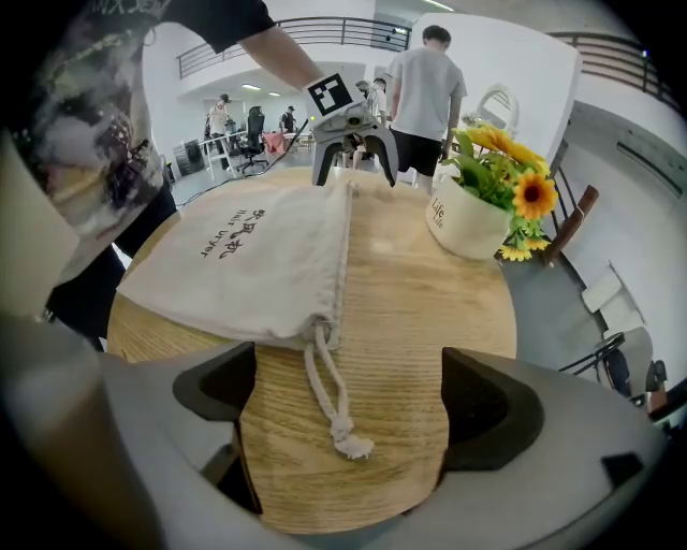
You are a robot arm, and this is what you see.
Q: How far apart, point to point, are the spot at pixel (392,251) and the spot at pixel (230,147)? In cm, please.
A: 399.7 cm
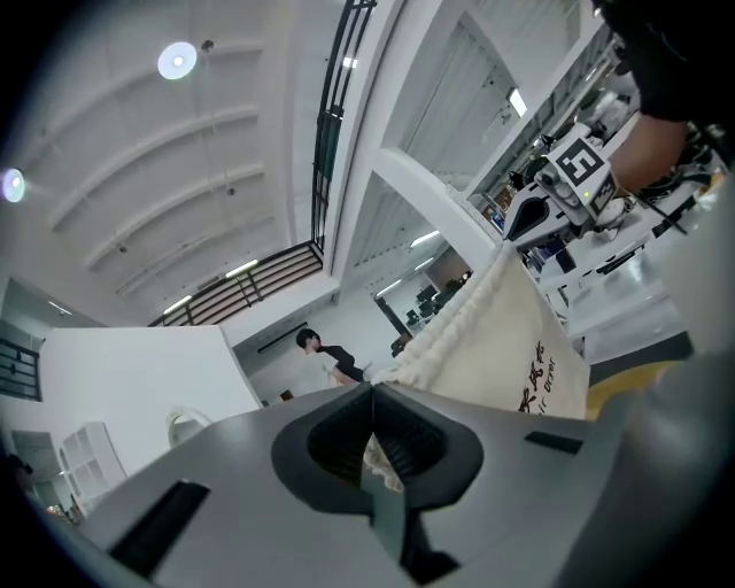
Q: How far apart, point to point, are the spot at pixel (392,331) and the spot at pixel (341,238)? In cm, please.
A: 302.5 cm
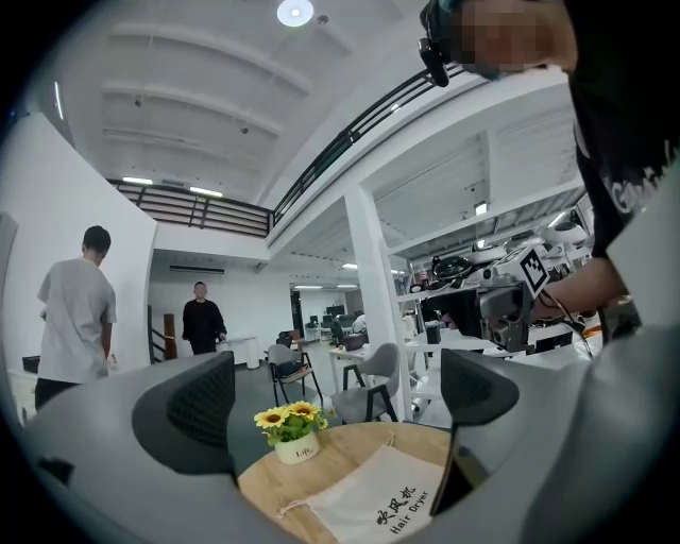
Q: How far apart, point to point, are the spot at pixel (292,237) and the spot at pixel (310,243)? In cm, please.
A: 92.2 cm
